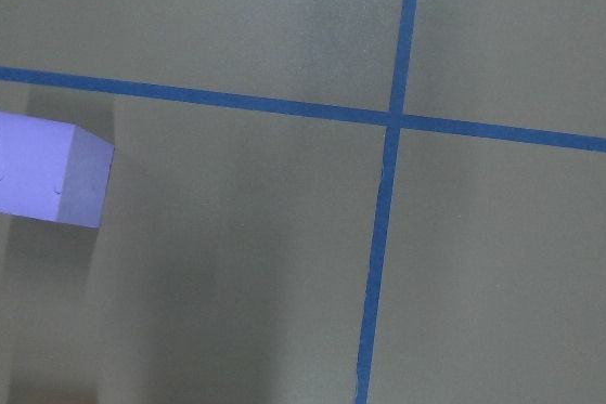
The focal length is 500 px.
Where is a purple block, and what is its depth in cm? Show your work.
Location: (34, 167)
Edge pixels: (29, 216), (46, 120)
Span in pixels = sqrt((46 - 29)^2 + (216 - 120)^2) = 97 px
Physical span ≈ 5.9 cm
Distance from the camera = focal length * physical span / span in pixels = 500 * 5.9 / 97 = 30.4 cm
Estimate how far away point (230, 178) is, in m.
0.360
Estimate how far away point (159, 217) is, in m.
0.359
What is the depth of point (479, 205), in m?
0.356
